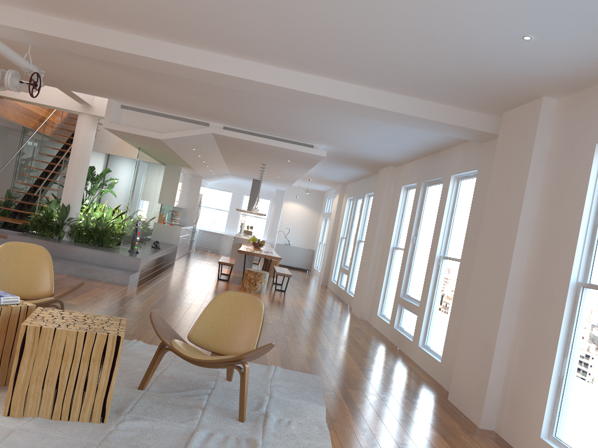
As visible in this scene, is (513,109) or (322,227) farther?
(322,227)

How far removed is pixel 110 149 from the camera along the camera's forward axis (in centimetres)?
1307

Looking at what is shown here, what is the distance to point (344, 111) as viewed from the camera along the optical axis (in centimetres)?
539

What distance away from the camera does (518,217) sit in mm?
4313

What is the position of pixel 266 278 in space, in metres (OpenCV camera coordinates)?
(-0.61, 1.03, 9.72)

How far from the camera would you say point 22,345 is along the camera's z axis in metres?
2.86

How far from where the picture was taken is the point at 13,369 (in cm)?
285

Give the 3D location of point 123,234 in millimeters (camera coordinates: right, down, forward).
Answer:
(-3206, 187, 9462)

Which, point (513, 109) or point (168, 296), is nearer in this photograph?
point (513, 109)

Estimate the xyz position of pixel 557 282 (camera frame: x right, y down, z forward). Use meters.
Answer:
(1.91, 0.43, 3.81)

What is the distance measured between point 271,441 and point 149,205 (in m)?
9.25

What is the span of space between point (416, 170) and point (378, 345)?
2659mm

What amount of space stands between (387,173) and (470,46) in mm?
5440

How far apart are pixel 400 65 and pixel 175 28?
191 centimetres

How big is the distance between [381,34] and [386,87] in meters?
1.23

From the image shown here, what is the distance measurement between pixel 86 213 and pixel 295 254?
27.3ft

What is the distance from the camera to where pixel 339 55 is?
14.0 ft

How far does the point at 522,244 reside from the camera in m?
4.29

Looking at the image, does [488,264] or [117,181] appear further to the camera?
[117,181]

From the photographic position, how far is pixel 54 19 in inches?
186

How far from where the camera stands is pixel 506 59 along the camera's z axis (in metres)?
3.69

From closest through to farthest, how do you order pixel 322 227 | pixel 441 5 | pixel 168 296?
pixel 441 5 < pixel 168 296 < pixel 322 227

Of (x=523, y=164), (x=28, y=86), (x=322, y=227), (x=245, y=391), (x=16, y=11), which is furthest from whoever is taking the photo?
(x=322, y=227)
